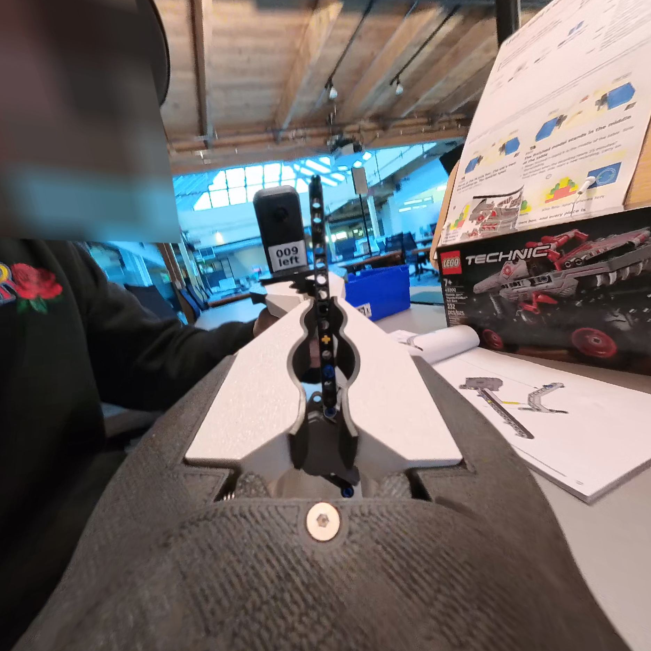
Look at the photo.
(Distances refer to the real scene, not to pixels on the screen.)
> Say how far point (262, 16) is from point (481, 74).
about 4180 millimetres
> Please verify whether the lens is less than 6000 millimetres from point (262, 16). Answer yes or no.
yes
> From the camera's point of view, is point (66, 267) or point (332, 311) farther away?
point (66, 267)
> How far is point (626, 93) from me, looking through this camera?
about 330 millimetres
> Estimate the real-world distance between point (626, 93) and point (332, 311).
about 479 millimetres
> Could you estimate how much farther point (481, 74) is from the camera than point (407, 430)?
about 4958 millimetres
